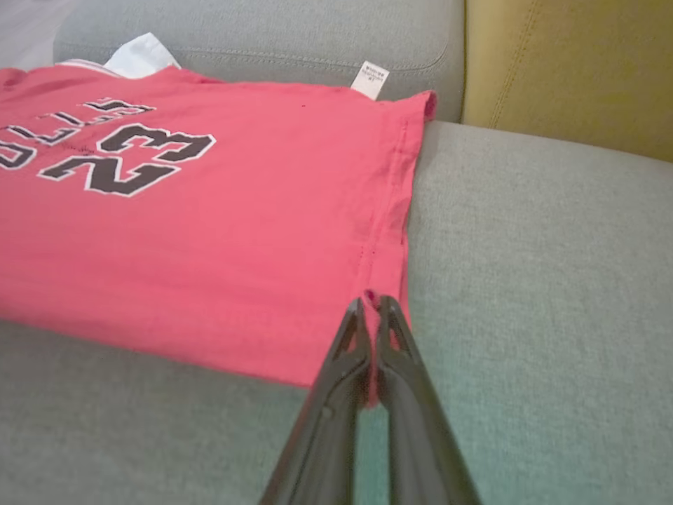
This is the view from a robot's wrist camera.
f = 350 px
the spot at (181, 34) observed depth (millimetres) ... 447
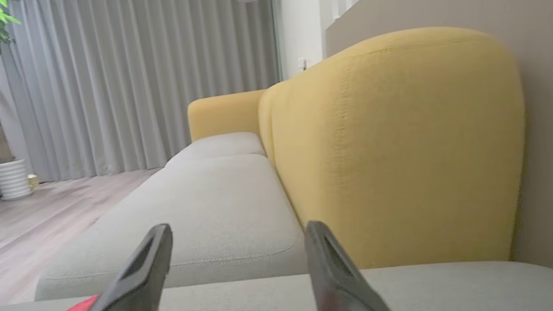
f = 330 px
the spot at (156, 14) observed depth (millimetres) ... 3568
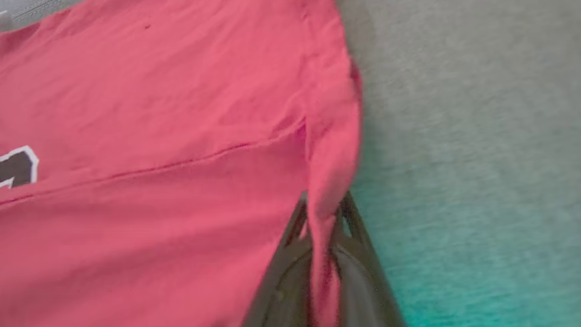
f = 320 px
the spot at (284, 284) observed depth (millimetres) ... 72
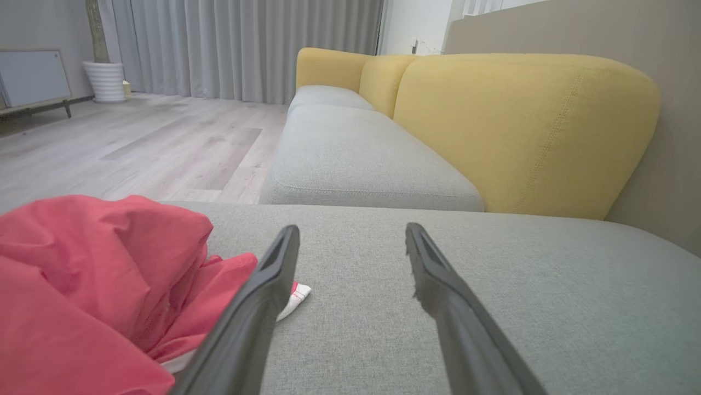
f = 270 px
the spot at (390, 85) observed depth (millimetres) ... 1619
